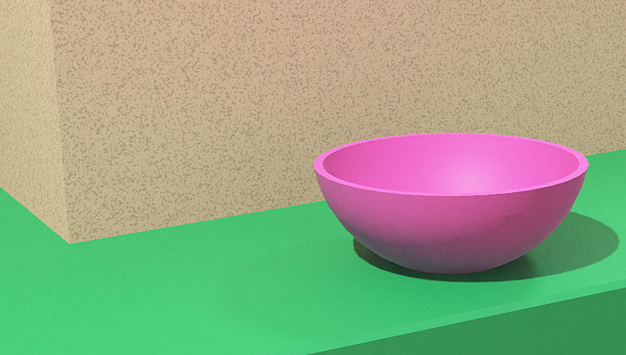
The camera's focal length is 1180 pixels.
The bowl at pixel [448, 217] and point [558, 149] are 75 mm apart.
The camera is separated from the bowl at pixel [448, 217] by 360 mm.
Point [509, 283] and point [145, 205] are 146 mm apart.
